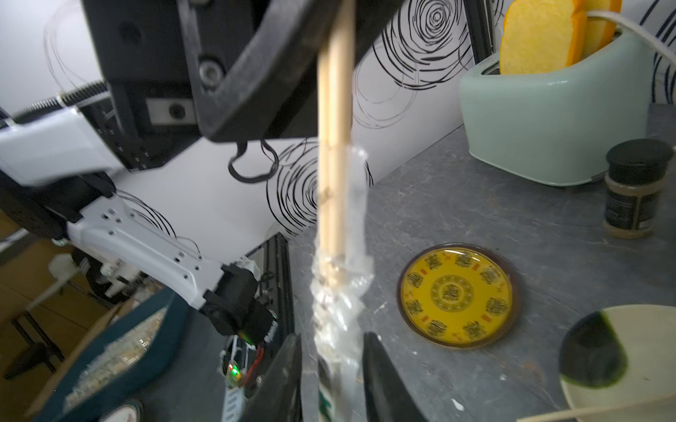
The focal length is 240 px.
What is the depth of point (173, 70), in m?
0.09
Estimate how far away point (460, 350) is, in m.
0.27
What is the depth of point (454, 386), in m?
0.26
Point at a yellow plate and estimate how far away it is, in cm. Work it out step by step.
Pixel: (456, 289)
Edge pixels: (457, 243), (457, 347)
Span in the image = 347 − 243 = 104 px
True span ≈ 14.3 cm
Distance = focal length × true span / span in the image = 240 × 14.3 / 104 = 33.0 cm
